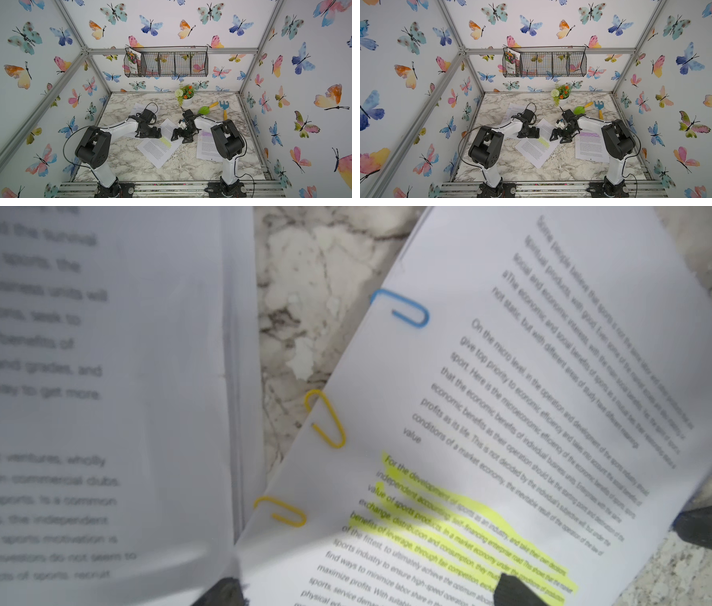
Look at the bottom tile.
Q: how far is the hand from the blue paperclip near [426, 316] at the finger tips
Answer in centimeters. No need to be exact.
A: 9 centimeters.
